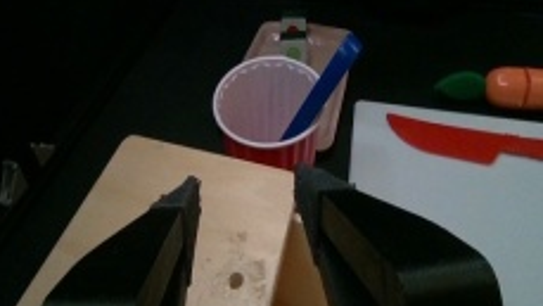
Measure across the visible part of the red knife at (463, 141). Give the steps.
Real span ≈ 2.9 cm
Opposite edges: (461, 157), (465, 129)
Span in the image = √((465 - 461)² + (157 - 129)²) = 28 px
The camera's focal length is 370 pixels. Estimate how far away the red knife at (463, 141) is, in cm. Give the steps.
Depth = focal length × real span / span in the image = 370 × 2.9 / 28 = 38.3 cm
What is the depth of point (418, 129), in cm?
39.0
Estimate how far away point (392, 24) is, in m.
0.52
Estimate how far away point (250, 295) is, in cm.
19.9
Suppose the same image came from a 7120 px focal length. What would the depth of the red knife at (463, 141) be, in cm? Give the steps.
Depth = focal length × real span / span in the image = 7120 × 2.9 / 28 = 737.4 cm
